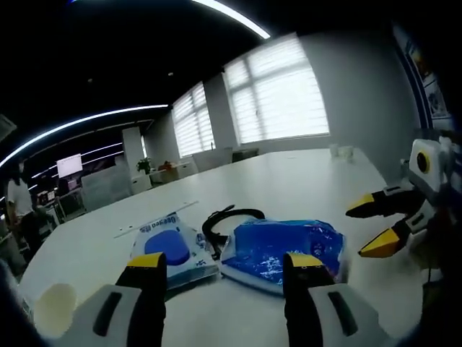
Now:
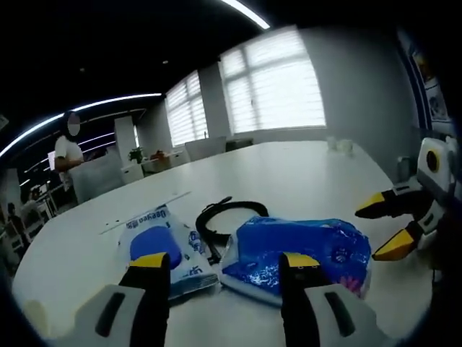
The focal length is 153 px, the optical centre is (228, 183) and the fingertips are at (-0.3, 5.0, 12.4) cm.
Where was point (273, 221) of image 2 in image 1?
[263, 222]
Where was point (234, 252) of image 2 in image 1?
[232, 248]
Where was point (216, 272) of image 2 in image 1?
[218, 264]
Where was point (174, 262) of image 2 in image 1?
[181, 259]
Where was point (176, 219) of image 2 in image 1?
[185, 224]
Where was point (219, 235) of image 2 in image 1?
[222, 236]
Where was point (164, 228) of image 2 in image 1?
[175, 232]
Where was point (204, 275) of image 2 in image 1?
[208, 266]
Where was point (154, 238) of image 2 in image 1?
[166, 239]
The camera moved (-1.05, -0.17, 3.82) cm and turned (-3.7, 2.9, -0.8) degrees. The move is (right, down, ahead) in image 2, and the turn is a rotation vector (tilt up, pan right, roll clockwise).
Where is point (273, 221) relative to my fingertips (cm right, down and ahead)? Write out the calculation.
Same point in image 1: (263, 222)
Lens distortion: small
Corrected for the turn = (263, 222) rotated by (3.7, -2.9, 0.8) degrees = (254, 212)
Shift in x = 254 − 273 = -19 px
Pixels from centre = 254 − 228 = 26 px
Depth = (focal length × move right − pixels from centre × move ahead) / shift = (153 × (-1.05) − 26 × 3.82) / (-19) = (-160.65 − 99.32) / (-19) = -259.97 / (-19) = 13.7 cm
Right of the camera ≈ 4.3 cm
Down from the camera ≈ 3.6 cm
From the fingertips = (right, down, depth) − fingertips = (4.3, 3.6, 13.7) − (-0.3, 5.0, 12.4) = (4.6, -1.4, 1.3) cm
Is that point where the fingertips would close? maybe
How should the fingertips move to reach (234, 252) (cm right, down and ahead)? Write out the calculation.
Same point in image 1: (232, 248)
Lens distortion: too large to triangulate
Depth by eye ≈ 14.0 cm
Right of the camera ≈ 0.6 cm
Down from the camera ≈ 6.7 cm
From the fingertips = (right, down, depth) − fingertips = (0.6, 6.7, 14.0) − (-0.3, 5.0, 12.4) = (0.9, 1.7, 1.6) cm
Is that point where the fingertips would close? no
